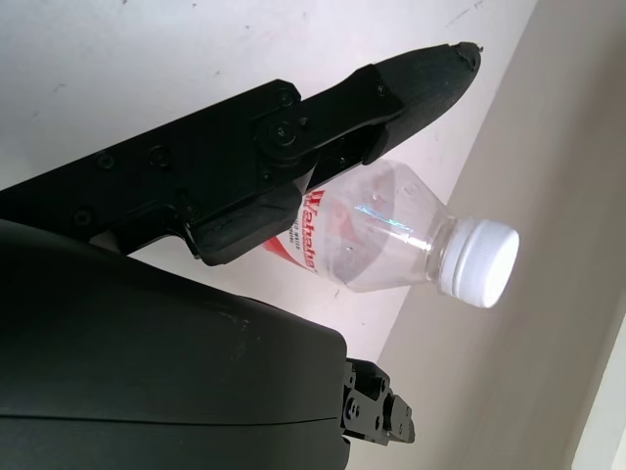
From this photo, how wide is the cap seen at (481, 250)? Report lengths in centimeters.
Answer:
Around 2.6 cm, I'd say.
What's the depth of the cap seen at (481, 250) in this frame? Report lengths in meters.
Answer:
Its depth is about 0.139 m.
